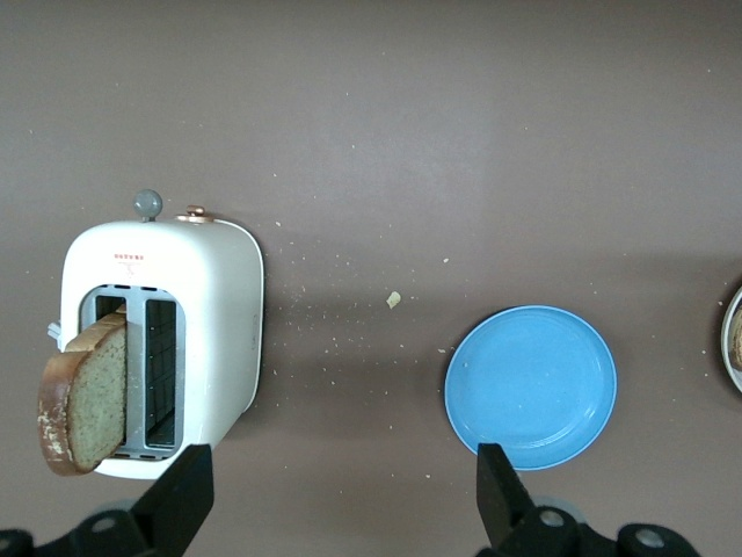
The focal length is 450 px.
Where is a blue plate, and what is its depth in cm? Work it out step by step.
Pixel: (531, 376)
Edge pixels: (454, 355), (609, 417)
Size in pixels = sqrt((609 - 454)**2 + (417 - 355)**2) = 167 px
Actual size ~ 19.4 cm
Distance from the camera = focal length * actual size / size in pixels = 450 * 19.4 / 167 = 52.3 cm
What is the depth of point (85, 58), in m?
0.489
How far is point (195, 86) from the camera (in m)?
0.492
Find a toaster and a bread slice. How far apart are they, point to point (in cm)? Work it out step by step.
Toaster: at (183, 273), depth ~ 35.9 cm
Bread slice: at (84, 382), depth ~ 31.8 cm
Gap across the image ~ 9.6 cm
Depth gap = 35.9 - 31.8 = 4.1 cm
Distance = sqrt(gap across the image**2 + depth gap**2) = sqrt(9.6**2 + 4.1**2) = 10.4 cm
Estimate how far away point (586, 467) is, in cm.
55.0
